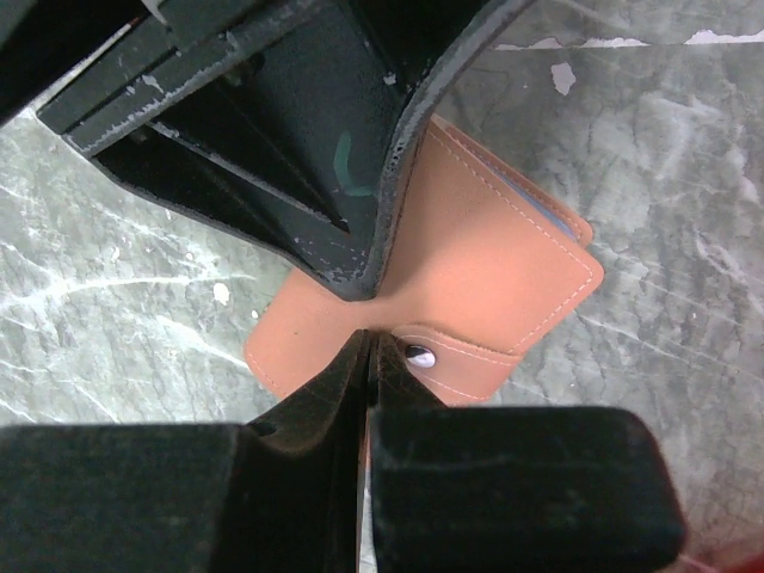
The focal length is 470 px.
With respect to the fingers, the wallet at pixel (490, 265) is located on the right.
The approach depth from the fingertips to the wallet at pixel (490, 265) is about 0.8 cm.
